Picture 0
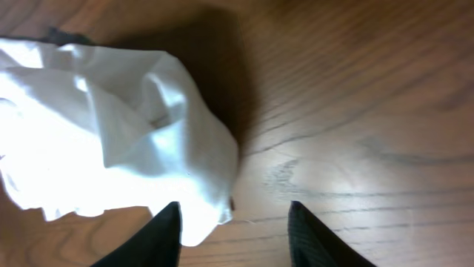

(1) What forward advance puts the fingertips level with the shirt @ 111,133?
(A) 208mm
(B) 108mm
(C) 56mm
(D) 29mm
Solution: C
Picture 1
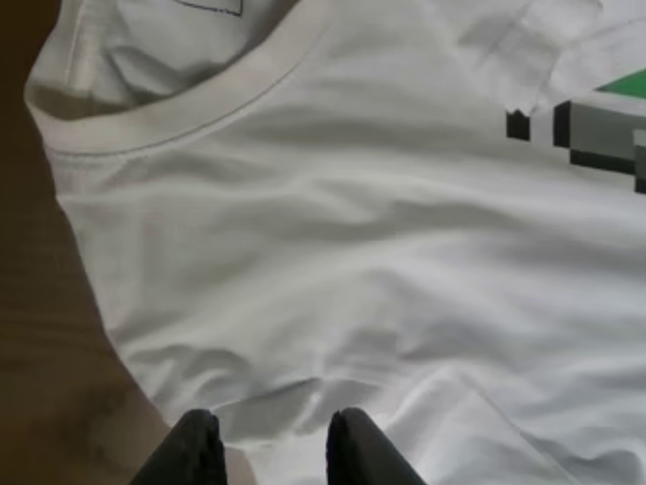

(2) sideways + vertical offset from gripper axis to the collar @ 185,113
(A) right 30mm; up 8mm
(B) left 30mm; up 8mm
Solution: B
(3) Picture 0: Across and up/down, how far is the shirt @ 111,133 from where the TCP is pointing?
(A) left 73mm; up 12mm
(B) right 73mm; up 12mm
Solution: A
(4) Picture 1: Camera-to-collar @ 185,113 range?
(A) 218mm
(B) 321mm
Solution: A
